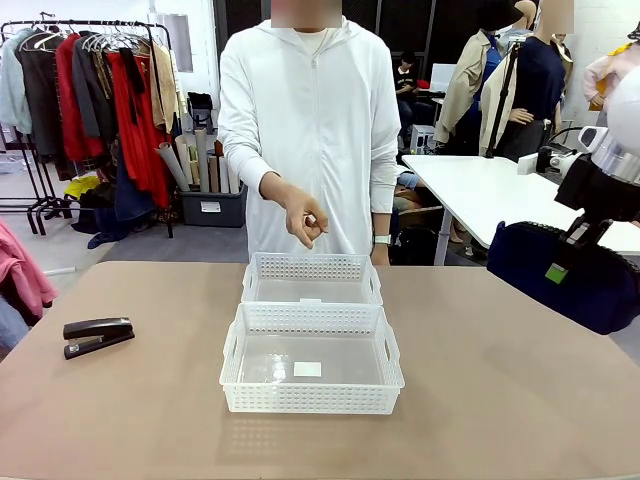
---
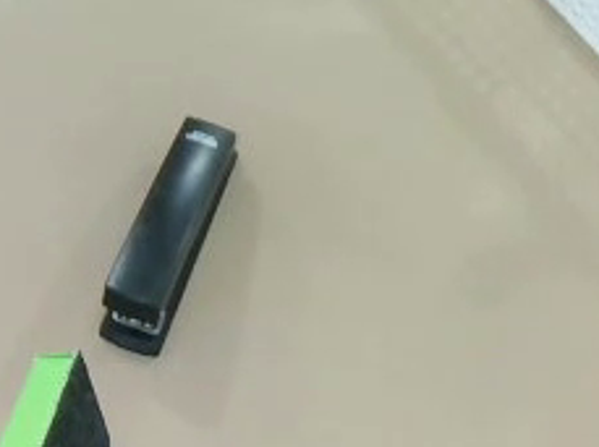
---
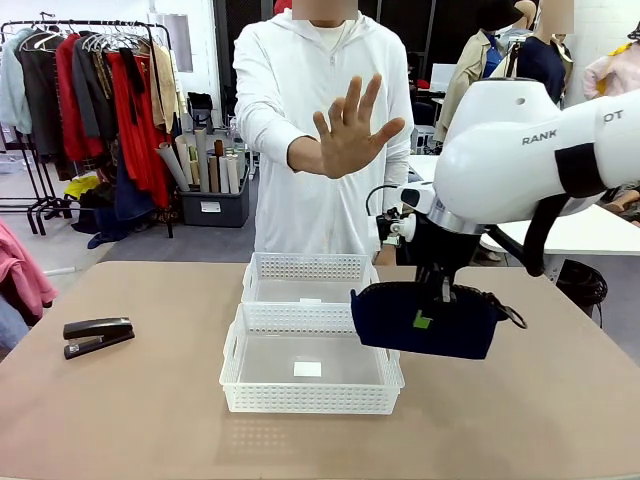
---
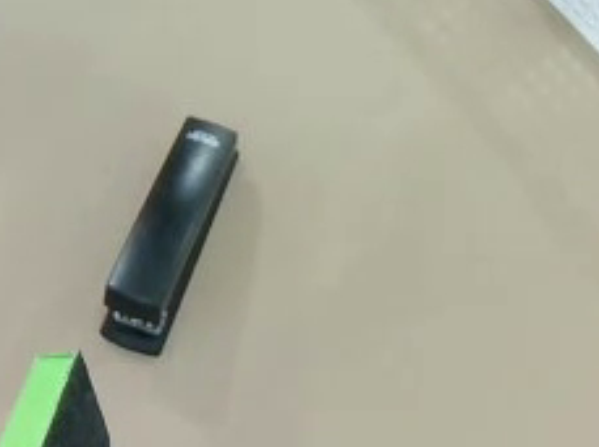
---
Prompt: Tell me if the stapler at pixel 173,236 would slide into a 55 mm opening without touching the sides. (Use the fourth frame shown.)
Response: Yes.

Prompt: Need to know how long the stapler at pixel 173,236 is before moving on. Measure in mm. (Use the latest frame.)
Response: Approximately 122 mm.

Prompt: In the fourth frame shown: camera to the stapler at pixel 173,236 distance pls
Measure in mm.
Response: Approximately 444 mm.

